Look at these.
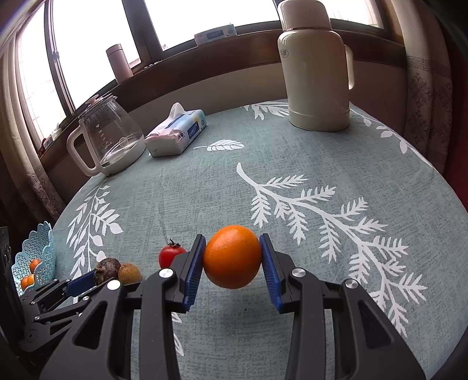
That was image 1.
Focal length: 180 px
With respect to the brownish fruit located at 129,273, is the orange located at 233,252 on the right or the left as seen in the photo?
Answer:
right
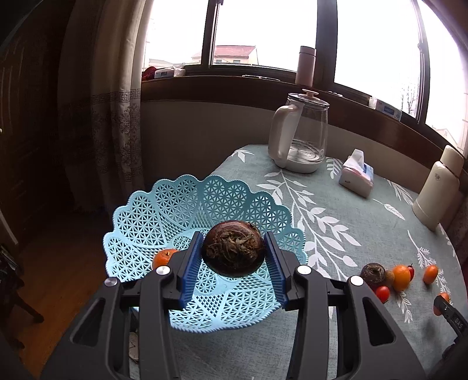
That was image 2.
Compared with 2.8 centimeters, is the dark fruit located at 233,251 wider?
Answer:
yes
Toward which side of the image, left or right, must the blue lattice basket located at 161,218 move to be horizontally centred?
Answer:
right
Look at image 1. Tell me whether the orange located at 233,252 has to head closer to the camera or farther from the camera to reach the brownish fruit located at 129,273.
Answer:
farther
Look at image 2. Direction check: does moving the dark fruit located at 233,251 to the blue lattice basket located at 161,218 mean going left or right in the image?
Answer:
left
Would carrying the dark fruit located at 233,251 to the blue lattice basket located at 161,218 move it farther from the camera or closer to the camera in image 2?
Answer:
farther
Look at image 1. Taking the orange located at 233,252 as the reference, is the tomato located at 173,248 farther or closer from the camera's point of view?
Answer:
farther
